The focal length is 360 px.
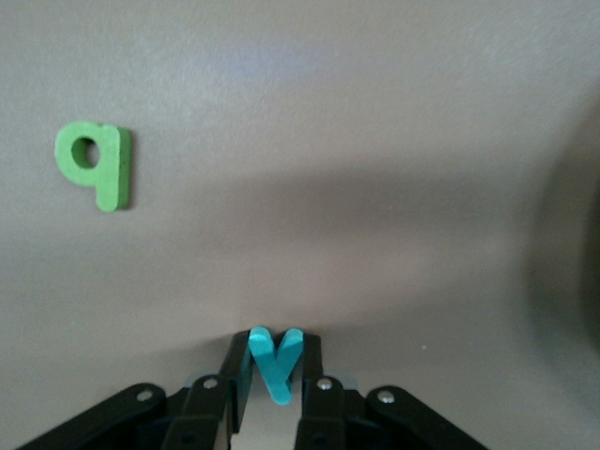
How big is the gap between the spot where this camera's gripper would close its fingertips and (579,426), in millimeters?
144

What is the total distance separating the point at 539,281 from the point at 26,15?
0.227 meters

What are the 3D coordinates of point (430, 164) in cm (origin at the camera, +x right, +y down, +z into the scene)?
(5.1, -2.5, 14.4)

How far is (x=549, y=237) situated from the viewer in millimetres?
149

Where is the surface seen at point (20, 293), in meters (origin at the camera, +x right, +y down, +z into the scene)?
(-0.121, 0.029, 0.154)

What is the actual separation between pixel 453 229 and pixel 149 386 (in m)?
0.127

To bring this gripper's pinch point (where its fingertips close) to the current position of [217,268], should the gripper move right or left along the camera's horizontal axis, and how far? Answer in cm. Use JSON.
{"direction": "left", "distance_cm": 2.5}

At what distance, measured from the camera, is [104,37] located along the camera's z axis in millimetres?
134

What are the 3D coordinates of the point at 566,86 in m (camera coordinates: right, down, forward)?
(0.102, -0.054, 0.138)

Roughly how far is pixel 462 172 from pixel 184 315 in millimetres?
130

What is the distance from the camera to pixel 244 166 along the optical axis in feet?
0.471

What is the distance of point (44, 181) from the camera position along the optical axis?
5.68 inches

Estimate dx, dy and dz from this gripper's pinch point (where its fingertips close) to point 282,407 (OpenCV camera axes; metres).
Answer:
(0.002, 0.023, 0.002)

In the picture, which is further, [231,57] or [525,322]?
[525,322]

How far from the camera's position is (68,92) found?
5.42 inches

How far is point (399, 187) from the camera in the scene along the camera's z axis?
0.478 ft

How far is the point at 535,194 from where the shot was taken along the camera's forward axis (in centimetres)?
14.6

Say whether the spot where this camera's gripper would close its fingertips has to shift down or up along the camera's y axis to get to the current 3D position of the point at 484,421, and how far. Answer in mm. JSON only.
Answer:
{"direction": "down", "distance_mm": 31}

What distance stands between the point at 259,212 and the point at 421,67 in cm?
8.4

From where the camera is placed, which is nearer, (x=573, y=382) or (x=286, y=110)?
(x=286, y=110)

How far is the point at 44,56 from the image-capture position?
0.443ft

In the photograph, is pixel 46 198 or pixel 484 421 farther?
pixel 484 421

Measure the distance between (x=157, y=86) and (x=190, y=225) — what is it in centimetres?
5.5

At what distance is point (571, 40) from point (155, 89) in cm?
15.8

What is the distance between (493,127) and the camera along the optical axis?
0.463 ft
